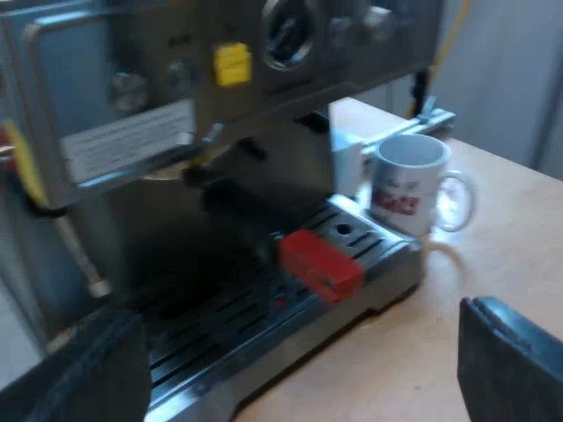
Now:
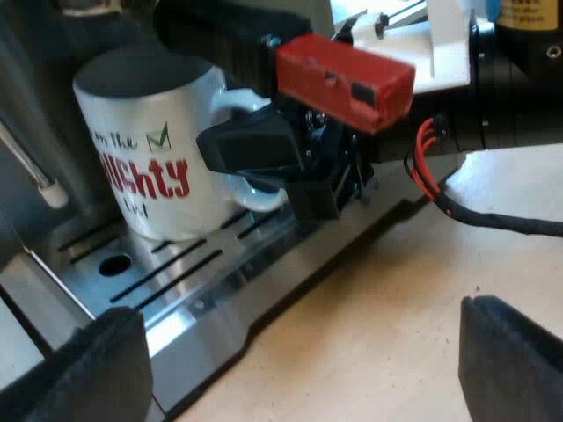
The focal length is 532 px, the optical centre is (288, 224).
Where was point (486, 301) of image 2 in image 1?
on the gripper
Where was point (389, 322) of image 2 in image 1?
[346, 409]
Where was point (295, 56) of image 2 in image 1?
[290, 247]
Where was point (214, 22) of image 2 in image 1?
[240, 211]
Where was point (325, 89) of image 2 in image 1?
[306, 274]
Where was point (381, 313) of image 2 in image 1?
[341, 401]
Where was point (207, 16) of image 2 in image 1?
[236, 204]
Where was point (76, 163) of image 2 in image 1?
[118, 261]
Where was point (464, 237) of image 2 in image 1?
[413, 343]
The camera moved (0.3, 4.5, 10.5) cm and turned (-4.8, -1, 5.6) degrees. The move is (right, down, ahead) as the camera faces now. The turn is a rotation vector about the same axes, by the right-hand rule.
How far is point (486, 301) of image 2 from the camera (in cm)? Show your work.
Same point in image 1: it moves with the camera, so can't triangulate
Depth: about 11.2 cm
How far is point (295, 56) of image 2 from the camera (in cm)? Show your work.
Same point in image 1: (290, 247)
Lens distortion: small
Corrected for the turn = (290, 247) rotated by (4.8, 1, -5.6) degrees = (299, 202)
Shift in y = 202 - 56 = 146 px
Pixels from centre = 202 - 224 = -22 px
Depth = (focal length * move down - pixels from centre * move ahead) / shift = (532 * 4.5 - (-22) * 10.5) / 146 = (2394 - (-231)) / 146 = 2625 / 146 = 18.0 cm
